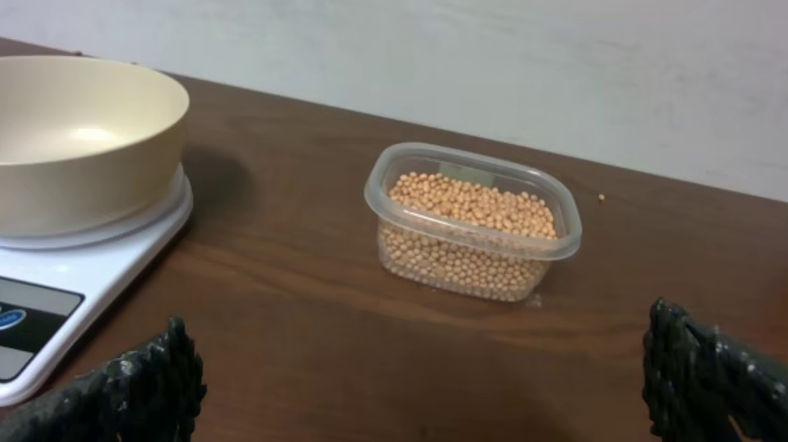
* **hand lateral shift for the scale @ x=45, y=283 (inches):** left 8.5
* **left or right from the gripper to the bowl @ x=76, y=118:** left
* **the scale forward separation from the fingertips along the approach axis (inches):** 5.8
* **TCP approach offset of the bowl @ x=76, y=118 (inches):** 10.9
